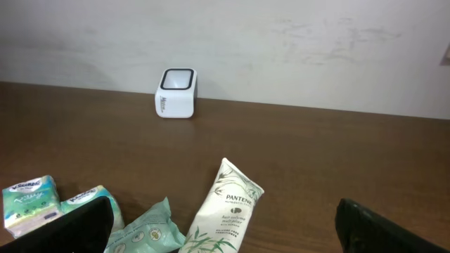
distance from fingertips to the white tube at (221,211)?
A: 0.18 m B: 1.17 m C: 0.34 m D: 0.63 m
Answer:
A
